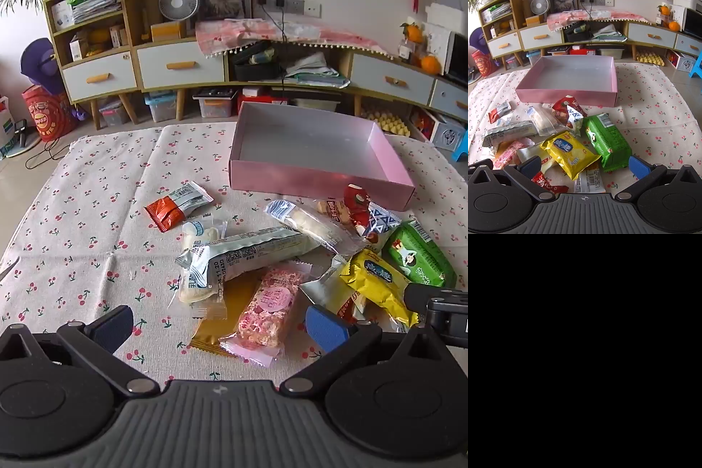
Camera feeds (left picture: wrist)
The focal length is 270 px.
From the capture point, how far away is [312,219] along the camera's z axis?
0.27 m

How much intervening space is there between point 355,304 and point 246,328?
4.18 inches

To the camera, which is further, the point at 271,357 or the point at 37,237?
the point at 37,237

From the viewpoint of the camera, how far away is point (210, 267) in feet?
0.68

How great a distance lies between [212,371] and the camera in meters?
0.20

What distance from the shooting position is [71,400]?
45 mm

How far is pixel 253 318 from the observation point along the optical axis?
20.0 centimetres

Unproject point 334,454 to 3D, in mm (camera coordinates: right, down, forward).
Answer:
(20, 41, 35)

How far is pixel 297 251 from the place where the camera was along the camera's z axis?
0.849ft

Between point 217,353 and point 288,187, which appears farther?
point 288,187

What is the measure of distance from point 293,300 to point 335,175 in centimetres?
17.4

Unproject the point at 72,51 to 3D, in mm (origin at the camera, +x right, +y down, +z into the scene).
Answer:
(-719, -855, 845)

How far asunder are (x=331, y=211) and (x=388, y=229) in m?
0.07

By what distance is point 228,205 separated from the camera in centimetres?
32.5

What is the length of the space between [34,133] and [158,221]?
1560mm

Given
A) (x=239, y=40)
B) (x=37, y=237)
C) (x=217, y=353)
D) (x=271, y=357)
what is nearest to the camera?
(x=271, y=357)

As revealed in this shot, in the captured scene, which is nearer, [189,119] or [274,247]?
[274,247]

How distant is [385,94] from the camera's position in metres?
0.99

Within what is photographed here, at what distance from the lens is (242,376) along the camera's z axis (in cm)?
19.7

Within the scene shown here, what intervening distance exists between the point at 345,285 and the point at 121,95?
1.26 meters

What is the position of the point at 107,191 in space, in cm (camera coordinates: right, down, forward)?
(-18.2, -6.3, 35.6)

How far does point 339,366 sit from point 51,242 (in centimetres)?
35.6

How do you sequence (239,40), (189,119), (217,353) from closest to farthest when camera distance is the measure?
(217,353) → (239,40) → (189,119)
